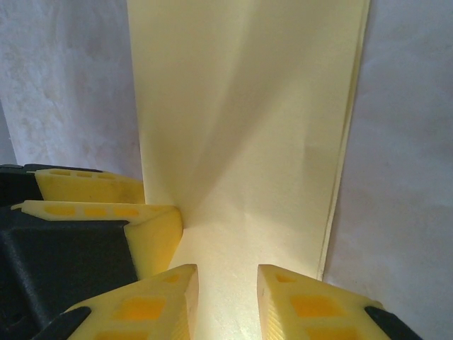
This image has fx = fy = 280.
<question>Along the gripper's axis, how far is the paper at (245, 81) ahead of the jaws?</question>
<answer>approximately 35 mm</answer>
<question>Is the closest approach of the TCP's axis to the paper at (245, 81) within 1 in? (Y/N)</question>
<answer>N</answer>
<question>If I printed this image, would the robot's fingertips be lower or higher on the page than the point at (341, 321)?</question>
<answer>higher</answer>
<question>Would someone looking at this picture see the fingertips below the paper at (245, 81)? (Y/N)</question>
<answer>Y</answer>
